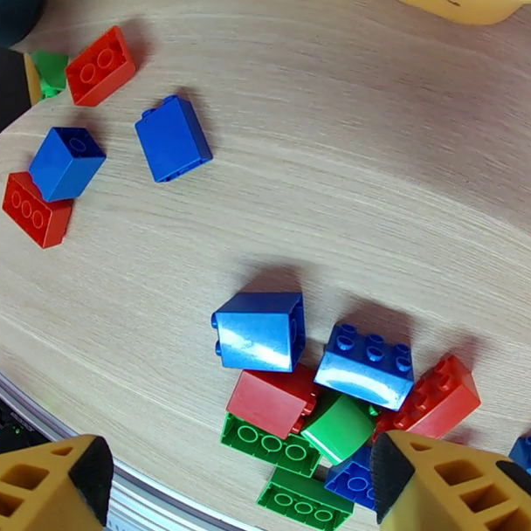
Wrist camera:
As the camera sees it, on which side, right or left, is the red lego at column 104, row 67 free to be touched without a sideways swipe also catching the green brick at column 293, row 454?
left

If a bug swapped left and right in a detector, which object would it wrongly call the right one, the green brick at column 293, row 454 or the red lego at column 104, row 67?
the red lego

With image rows numbered from the top starting at zero, is the row number of the green brick at column 293, row 454 smaller than that of the red lego at column 104, row 67?
no

